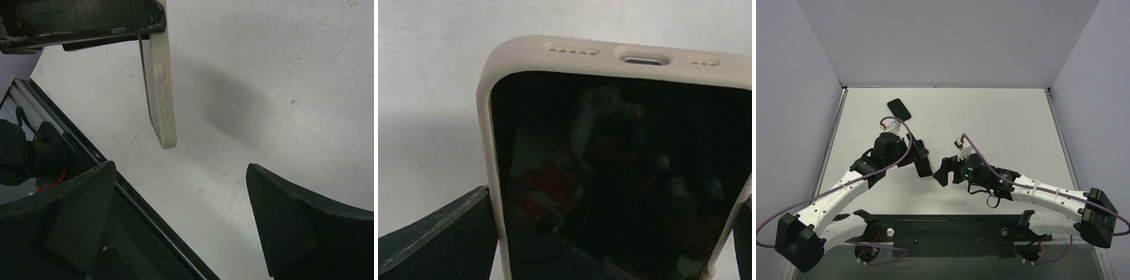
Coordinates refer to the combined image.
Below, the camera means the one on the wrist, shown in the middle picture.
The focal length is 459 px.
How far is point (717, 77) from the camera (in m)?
0.109
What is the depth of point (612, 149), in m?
0.125
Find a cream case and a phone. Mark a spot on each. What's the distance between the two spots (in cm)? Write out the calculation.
Cream case: at (633, 56), depth ≈ 11.2 cm
Phone: at (627, 191), depth ≈ 13.7 cm
Offset across the image ≈ 3.5 cm
Depth offset = 13.7 - 11.2 = 2.5 cm
Distance = √(offset across the image² + depth offset²) = √(3.5² + 2.5²) = 4.3 cm
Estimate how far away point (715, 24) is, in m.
0.381
